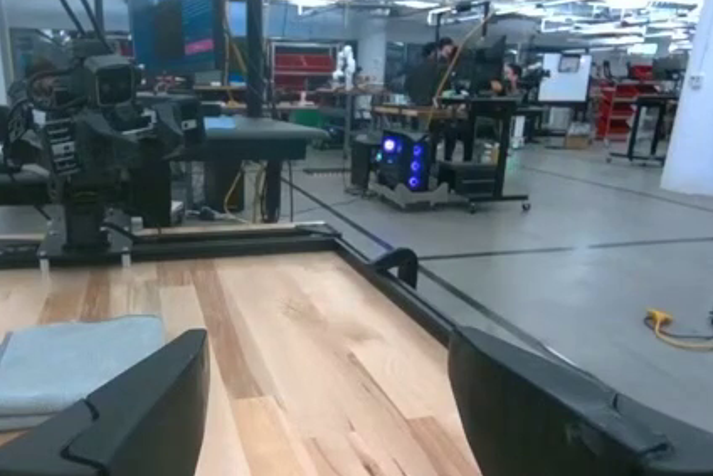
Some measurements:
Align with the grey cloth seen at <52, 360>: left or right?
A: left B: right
A: left
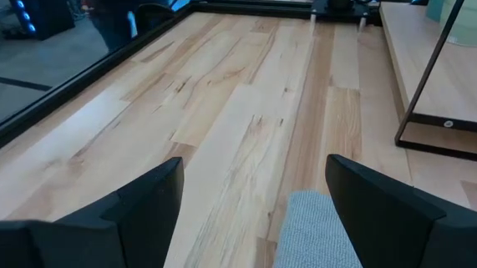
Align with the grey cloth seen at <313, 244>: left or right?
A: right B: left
A: right
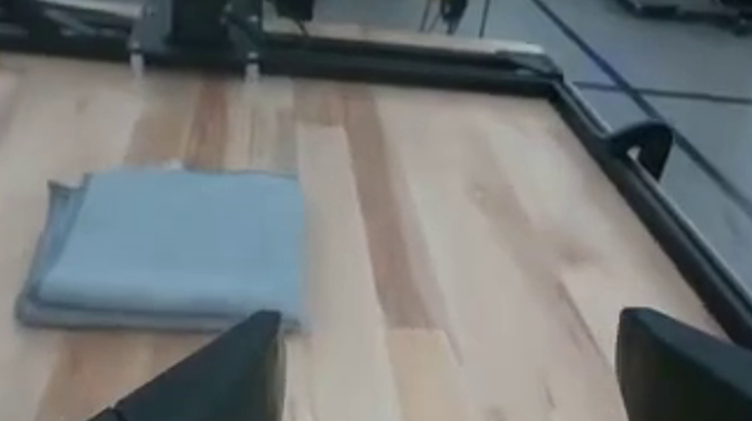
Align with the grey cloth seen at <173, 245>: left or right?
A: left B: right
A: left
